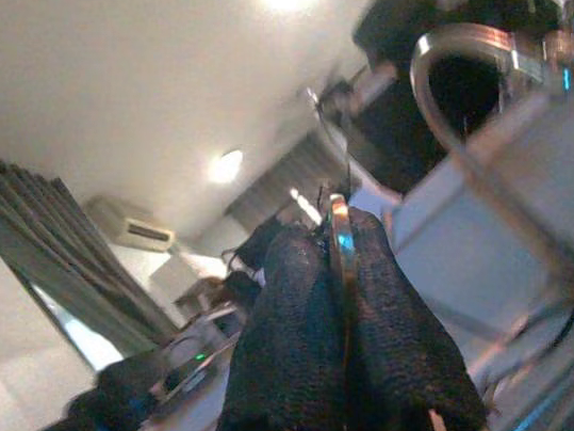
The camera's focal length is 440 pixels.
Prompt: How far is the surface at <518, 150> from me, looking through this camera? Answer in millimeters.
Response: Relative to the camera, the surface at <518, 150> sits at a depth of 511 mm.

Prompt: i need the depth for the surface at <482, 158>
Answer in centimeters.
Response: From the viewpoint of this photo, the surface at <482, 158> is 50.6 cm away.

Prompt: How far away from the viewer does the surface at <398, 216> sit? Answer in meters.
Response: The camera is separated from the surface at <398, 216> by 0.493 m.

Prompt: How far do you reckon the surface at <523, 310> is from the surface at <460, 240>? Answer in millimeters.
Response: The 3D distance between the surface at <523, 310> and the surface at <460, 240> comes to 105 mm.

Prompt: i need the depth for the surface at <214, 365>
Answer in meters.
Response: From the lens, the surface at <214, 365> is about 0.471 m away.

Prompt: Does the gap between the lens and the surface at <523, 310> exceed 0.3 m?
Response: Yes.

